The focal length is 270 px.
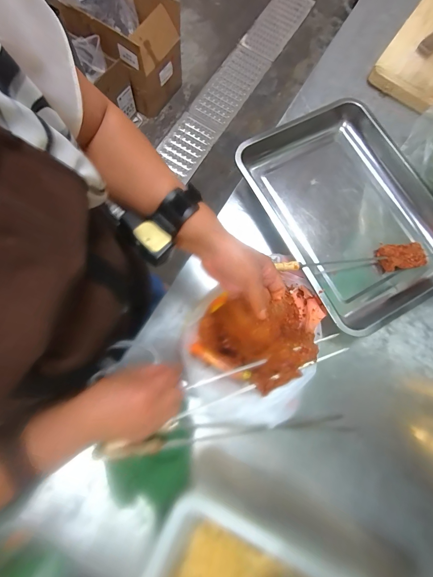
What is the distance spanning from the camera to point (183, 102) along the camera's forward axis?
143.7cm

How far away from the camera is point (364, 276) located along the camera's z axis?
50.8 centimetres

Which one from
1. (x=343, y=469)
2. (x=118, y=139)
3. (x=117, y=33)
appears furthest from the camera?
(x=117, y=33)

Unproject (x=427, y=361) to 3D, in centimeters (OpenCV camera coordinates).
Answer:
(36.7, 12.5, 49.1)

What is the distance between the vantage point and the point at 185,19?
1.47 meters

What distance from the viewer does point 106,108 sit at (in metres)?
0.28

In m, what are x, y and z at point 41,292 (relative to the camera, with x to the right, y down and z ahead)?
(-0.131, 0.002, 0.198)

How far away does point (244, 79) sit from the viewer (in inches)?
57.82

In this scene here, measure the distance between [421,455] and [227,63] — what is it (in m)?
1.87

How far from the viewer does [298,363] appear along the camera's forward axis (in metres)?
0.41

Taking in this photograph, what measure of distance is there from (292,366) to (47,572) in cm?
96.5

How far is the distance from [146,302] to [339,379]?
383mm

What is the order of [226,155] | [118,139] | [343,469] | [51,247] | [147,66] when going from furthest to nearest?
[226,155], [147,66], [343,469], [118,139], [51,247]

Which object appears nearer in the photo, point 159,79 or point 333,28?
point 159,79

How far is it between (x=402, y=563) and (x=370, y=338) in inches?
13.28

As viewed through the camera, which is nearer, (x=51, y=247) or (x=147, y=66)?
(x=51, y=247)

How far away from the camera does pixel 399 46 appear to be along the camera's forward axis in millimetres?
569

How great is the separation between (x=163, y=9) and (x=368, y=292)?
1.47 metres

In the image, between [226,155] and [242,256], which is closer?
[242,256]

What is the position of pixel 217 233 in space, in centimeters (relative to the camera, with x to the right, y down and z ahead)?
(0.0, -6.6, 30.8)

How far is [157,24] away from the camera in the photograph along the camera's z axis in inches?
44.98

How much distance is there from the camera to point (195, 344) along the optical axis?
1.485 ft

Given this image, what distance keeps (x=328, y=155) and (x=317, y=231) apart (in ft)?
0.57
